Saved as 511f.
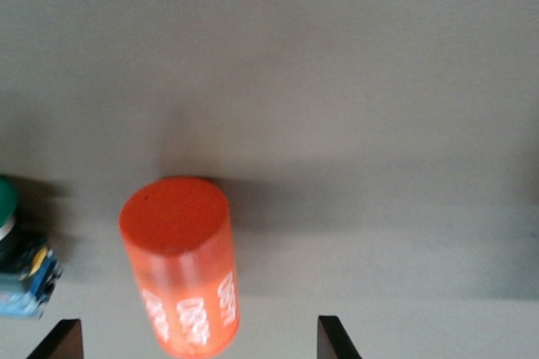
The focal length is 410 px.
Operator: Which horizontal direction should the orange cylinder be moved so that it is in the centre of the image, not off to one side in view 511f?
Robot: right
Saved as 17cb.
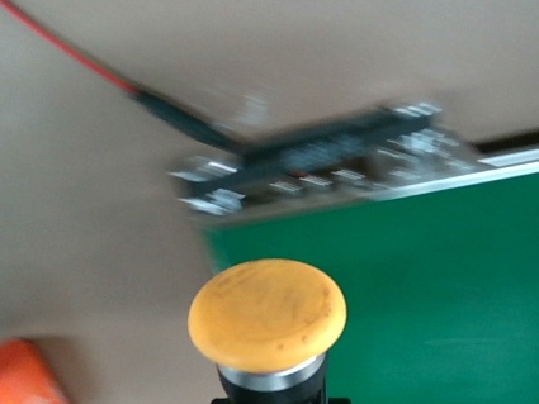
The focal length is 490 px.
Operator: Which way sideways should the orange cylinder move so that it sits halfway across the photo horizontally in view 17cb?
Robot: right
